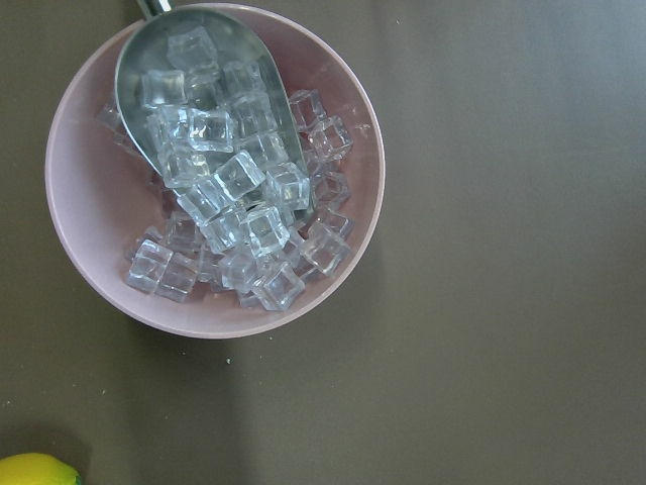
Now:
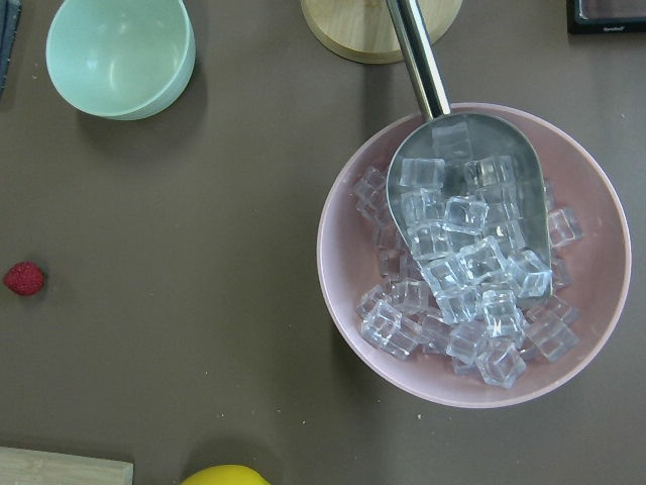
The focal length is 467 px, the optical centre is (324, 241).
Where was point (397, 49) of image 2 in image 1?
out of view
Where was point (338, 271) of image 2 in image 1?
[92, 214]
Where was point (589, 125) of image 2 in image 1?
[366, 35]
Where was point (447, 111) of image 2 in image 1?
[168, 8]
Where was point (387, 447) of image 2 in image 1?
[199, 399]
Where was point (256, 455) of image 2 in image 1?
[56, 437]
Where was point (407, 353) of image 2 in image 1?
[186, 293]
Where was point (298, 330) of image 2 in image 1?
[84, 293]
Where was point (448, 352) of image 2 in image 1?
[226, 284]
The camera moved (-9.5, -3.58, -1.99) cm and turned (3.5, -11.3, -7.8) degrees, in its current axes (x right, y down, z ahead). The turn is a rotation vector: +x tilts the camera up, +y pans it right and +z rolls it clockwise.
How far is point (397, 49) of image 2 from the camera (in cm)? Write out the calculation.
Same point in image 1: out of view, so can't triangulate
Depth by eye ~ 41.3 cm
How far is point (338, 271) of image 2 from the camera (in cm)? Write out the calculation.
Same point in image 1: (92, 214)
Lens distortion: small
With the camera's turn undone = (92, 214) rotated by (-3.5, 11.3, 7.8) degrees = (202, 221)
Disparity in x = 202 - 338 = -136 px
Pixels from centre = 202 - 324 = -122 px
Depth = (focal length * move right - pixels from centre * move ahead) / disparity = (467 * (-9.5) - (-122) * (-1.99)) / (-136) = (-4436.5 - 242.78) / (-136) = -4679.28 / (-136) = 34.4 cm
